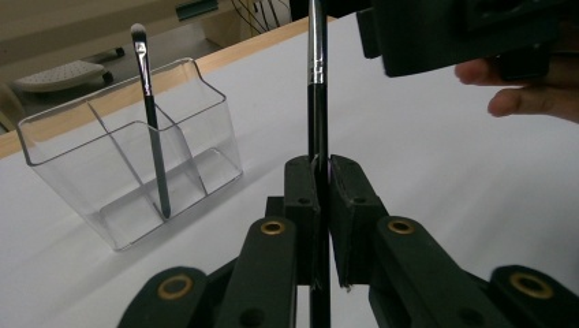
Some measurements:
### What's the depth of the point at (x=118, y=293) in this frame? [centimetres] Tell me briefly.
The depth is 21.3 centimeters.

### What's the depth of the point at (x=432, y=84) in this frame? [centimetres] Tell me briefly.
The depth is 38.4 centimeters.

### What's the depth of the point at (x=22, y=38) in this frame? [centimetres] Tell me briefly.
The depth is 105.5 centimeters.

### What's the depth of the point at (x=347, y=231) in this frame? [centimetres] Tell me briefly.
The depth is 7.6 centimeters.

